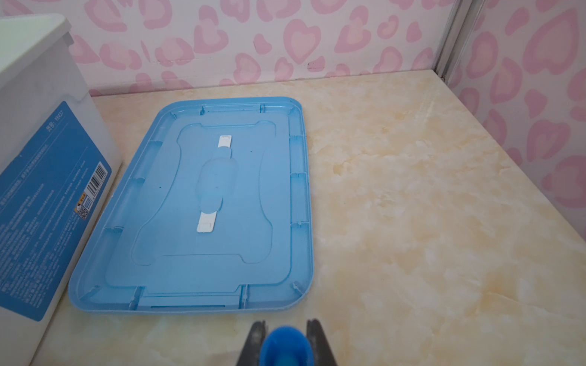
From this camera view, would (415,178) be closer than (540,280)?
No

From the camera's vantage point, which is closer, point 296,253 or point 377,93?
point 296,253

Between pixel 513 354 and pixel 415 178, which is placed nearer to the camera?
pixel 513 354

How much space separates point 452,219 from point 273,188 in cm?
21.4

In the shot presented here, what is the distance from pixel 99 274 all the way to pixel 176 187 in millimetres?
123

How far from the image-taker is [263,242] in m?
0.275

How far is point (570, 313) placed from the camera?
23.1cm

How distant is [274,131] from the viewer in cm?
40.2

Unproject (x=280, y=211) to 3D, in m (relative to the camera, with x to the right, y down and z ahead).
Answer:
(-0.015, 0.033, 0.300)

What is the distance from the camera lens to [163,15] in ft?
1.483

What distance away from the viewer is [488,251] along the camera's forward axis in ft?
0.889

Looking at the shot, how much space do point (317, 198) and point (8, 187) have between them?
291 mm

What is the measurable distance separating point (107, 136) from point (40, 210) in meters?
0.135

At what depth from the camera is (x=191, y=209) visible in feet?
0.998

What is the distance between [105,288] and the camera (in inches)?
9.61

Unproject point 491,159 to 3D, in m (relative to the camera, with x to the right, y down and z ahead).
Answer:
(0.274, -0.030, 0.359)

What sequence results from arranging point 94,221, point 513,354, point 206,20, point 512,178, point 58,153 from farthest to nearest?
point 206,20
point 512,178
point 94,221
point 58,153
point 513,354

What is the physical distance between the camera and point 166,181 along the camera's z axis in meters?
0.335

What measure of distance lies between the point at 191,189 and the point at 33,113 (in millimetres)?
161

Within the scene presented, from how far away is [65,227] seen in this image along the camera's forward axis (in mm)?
248

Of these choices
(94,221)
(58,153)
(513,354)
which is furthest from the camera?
(94,221)

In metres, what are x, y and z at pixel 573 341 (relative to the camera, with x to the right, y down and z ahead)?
(0.238, 0.127, 0.217)

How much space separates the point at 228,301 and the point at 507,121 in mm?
501
